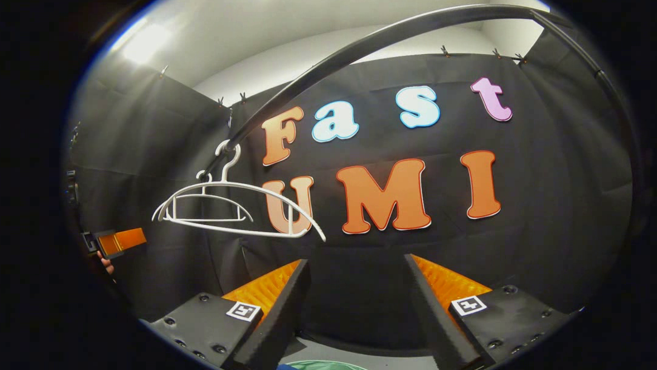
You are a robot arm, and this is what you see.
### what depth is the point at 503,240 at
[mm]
Maybe 520 millimetres.

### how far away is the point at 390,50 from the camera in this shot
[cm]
About 89.8 centimetres from the camera.

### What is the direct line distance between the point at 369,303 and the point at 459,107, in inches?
Close to 43.8 inches.

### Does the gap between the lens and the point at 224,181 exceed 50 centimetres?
no

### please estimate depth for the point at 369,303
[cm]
It's 72.1 centimetres away.

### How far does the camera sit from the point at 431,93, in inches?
29.0 inches, roughly.

